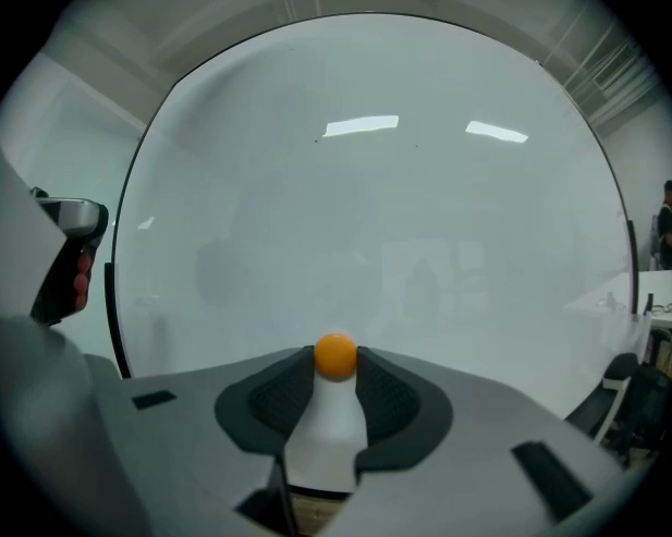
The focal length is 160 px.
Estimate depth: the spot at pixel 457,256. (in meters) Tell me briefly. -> Approximately 0.115 m.
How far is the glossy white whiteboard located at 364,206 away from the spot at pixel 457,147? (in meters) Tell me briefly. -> Estimated: 0.125 m.
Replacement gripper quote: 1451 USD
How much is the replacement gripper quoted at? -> 1451 USD
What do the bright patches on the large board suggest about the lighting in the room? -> They look like reflections of bright ceiling lights on its glossy surface.
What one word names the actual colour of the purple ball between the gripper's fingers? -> Orange
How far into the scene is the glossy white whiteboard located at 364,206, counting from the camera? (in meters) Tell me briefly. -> Depth: 0.129 m.
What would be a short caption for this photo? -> Gripper holding a ball before a whiteboard
